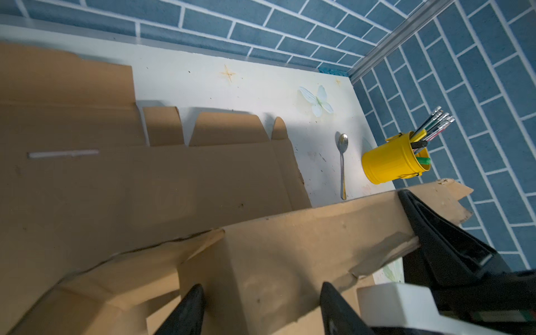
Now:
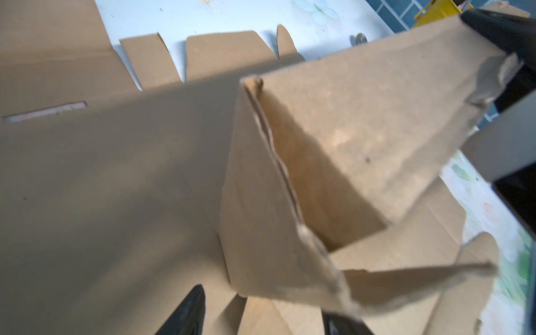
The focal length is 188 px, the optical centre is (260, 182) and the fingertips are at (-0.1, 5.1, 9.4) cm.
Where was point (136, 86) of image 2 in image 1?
[145, 142]
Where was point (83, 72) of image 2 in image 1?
[106, 122]
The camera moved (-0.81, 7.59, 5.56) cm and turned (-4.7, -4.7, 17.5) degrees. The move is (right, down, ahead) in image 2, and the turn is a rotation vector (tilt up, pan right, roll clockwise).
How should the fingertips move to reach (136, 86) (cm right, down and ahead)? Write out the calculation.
Match in image 1: (145, 142)
Lens distortion: small
Without the rotation = (145, 142) rotated by (4.7, 4.7, -17.5) degrees = (155, 161)
Parallax in y = 161 − 86 = 75 px
Pixels from centre = 161 − 182 = -21 px
Depth = (focal length × move down − pixels from centre × move ahead) ÷ parallax = (188 × 7.59 − (-21) × 5.56) ÷ 75 = (1426.92 − (-116.76)) ÷ 75 = 1543.68 ÷ 75 = 20.6 cm
Right of the camera ≈ -13.6 cm
Down from the camera ≈ -10.0 cm
Offset = (right, down, depth) − fingertips = (-13.6, -10.0, 20.6) − (-0.1, 5.1, 9.4) = (-13.5, -15.1, 11.2) cm
Would closing now pinch that exact spot? no
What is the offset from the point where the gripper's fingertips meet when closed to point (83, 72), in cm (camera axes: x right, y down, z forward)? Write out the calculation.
Match in image 1: (106, 122)
Lens distortion: small
Without the rotation = (106, 122) rotated by (4.7, 4.7, -17.5) degrees = (115, 154)
Parallax in y = 154 − 72 = 82 px
Pixels from centre = 154 − 182 = -28 px
Depth = (focal length × move down − pixels from centre × move ahead) ÷ parallax = (188 × 7.59 − (-28) × 5.56) ÷ 82 = (1426.92 − (-155.68)) ÷ 82 = 1582.6 ÷ 82 = 19.3 cm
Right of the camera ≈ -18.1 cm
Down from the camera ≈ -10.7 cm
Offset = (right, down, depth) − fingertips = (-18.1, -10.7, 19.3) − (-0.1, 5.1, 9.4) = (-18.0, -15.8, 9.9) cm
Would closing now pinch that exact spot? no
